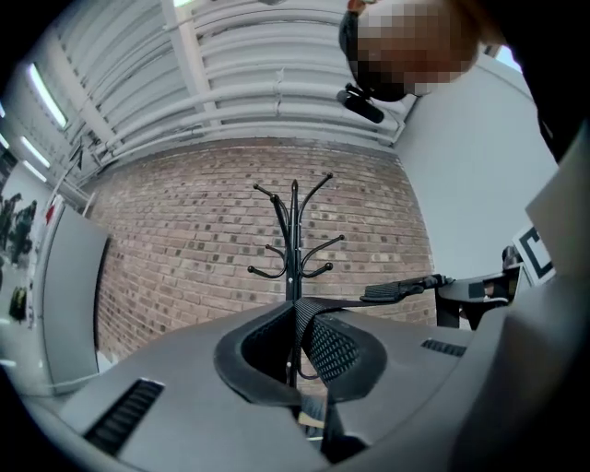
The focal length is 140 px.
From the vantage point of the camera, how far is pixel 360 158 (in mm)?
1019

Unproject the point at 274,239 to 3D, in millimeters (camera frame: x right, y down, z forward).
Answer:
(-108, 24, 738)

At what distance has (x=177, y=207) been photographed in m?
0.798

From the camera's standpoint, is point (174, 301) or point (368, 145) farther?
point (368, 145)

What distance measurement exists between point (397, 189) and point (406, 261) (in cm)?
57.0

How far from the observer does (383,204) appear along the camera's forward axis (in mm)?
849

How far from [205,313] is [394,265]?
3.482ft

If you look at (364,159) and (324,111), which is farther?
(364,159)

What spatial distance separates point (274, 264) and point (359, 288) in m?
0.454

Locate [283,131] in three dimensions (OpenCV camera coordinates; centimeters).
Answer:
(-9.9, -94.6, 109.5)

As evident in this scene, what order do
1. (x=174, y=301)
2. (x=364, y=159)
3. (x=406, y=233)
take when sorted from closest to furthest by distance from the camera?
(x=174, y=301) → (x=406, y=233) → (x=364, y=159)

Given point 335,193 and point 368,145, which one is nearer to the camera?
point 335,193

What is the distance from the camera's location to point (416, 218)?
820 mm

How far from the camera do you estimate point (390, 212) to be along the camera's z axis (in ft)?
2.715

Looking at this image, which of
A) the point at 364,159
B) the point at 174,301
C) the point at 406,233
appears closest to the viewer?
the point at 174,301

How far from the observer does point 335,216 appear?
31.48 inches

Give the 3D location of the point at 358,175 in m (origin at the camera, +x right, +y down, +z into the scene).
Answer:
(0.474, -0.441, 0.935)

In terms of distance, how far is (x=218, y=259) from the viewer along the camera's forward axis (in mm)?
686

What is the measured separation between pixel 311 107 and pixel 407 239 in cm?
114.5

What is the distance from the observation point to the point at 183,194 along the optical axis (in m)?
0.842

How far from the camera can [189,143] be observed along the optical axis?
1092 mm

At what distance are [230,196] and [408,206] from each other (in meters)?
1.266

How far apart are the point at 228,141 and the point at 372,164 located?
1.295 m
